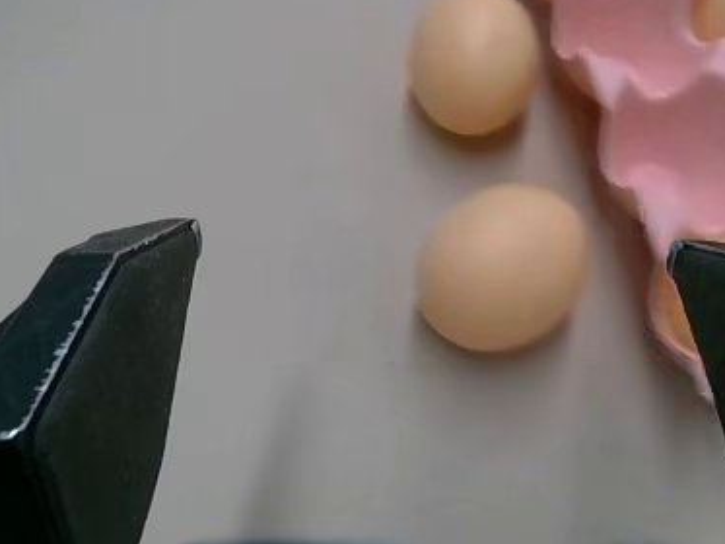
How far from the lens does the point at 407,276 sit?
8.05 inches

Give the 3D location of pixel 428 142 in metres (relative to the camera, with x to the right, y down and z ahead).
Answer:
(0.020, -0.039, 0.229)

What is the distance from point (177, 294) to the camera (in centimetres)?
9.6

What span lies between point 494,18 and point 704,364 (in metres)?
0.15

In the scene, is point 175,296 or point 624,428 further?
point 624,428

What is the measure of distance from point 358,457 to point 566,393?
5.6 cm

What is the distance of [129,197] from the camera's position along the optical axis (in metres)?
0.20

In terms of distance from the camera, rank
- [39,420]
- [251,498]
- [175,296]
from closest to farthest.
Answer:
[39,420] < [175,296] < [251,498]

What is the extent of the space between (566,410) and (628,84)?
9.1 centimetres

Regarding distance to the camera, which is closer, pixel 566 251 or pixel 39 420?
pixel 39 420

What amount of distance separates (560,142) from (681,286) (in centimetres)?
14.5

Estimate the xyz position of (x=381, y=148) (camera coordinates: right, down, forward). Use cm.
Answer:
(0.6, -3.7, 22.5)

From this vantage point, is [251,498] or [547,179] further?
[547,179]

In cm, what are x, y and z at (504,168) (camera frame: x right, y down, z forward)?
(4.3, -3.2, 23.0)

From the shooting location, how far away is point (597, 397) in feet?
0.65

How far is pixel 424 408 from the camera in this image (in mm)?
188

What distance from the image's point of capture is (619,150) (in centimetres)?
20.6

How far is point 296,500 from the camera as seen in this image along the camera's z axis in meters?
0.17

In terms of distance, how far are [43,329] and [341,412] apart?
0.12 m

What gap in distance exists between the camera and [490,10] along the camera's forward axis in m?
0.22

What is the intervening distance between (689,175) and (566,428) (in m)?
0.08

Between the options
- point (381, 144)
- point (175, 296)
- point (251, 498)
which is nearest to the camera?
point (175, 296)

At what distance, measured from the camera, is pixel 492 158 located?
230mm
